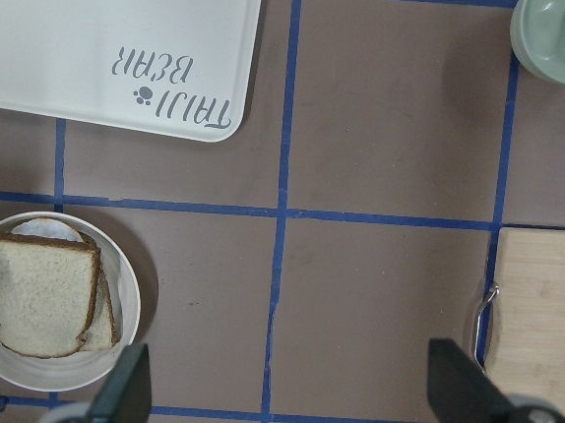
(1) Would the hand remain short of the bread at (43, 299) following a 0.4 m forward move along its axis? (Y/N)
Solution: N
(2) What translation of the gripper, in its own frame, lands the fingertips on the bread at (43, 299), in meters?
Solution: In the gripper's frame, the offset from the fingertips to the bread at (43, 299) is 0.229 m to the left, 0.093 m down and 0.304 m forward.
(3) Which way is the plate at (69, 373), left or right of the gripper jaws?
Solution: Left, I think.
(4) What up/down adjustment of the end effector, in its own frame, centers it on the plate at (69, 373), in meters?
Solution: The up/down offset of the plate at (69, 373) from the tool axis, in the gripper frame, is 0.190 m down.
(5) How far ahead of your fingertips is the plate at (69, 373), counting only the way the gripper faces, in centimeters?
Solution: I'd say 33.3 cm.
